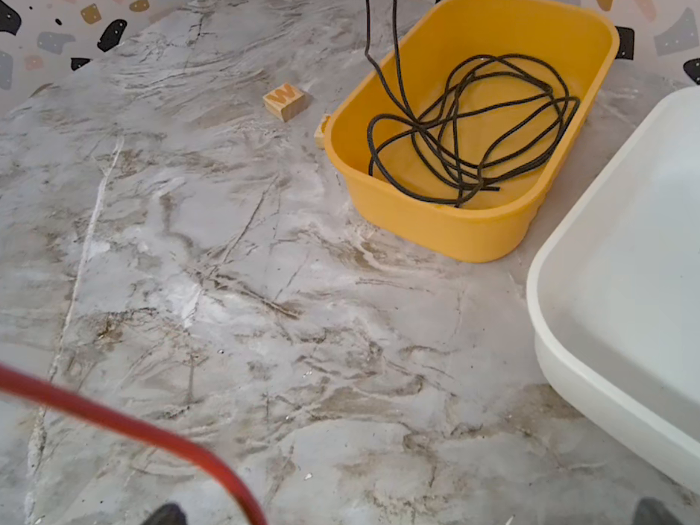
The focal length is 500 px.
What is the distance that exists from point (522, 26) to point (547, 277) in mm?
267

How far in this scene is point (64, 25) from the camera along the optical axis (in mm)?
641

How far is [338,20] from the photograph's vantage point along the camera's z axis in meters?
0.573

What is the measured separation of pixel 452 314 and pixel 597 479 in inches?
4.85

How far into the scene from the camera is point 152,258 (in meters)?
0.415

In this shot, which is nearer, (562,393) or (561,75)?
(562,393)

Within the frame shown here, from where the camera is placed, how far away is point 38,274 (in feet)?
1.404

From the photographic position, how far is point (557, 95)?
43.0 cm

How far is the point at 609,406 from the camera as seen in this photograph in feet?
0.757

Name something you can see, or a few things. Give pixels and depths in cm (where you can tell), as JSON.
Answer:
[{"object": "wire", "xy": [77, 403]}, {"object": "yellow tub", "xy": [480, 4], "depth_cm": 43.9}, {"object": "white tub", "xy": [557, 262], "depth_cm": 28.2}]

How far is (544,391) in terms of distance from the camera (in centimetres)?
29.3

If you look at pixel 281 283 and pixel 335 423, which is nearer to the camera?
pixel 335 423

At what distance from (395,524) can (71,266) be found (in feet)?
1.027

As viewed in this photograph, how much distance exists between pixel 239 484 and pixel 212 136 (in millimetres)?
308

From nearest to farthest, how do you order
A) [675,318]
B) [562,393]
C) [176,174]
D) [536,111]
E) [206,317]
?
[562,393], [675,318], [206,317], [536,111], [176,174]

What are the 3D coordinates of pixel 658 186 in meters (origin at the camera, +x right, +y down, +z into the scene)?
(0.232, -0.053, 0.349)

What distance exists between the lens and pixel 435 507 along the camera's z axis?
272mm

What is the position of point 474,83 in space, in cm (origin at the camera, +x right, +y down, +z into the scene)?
(12.0, -15.9, 46.0)
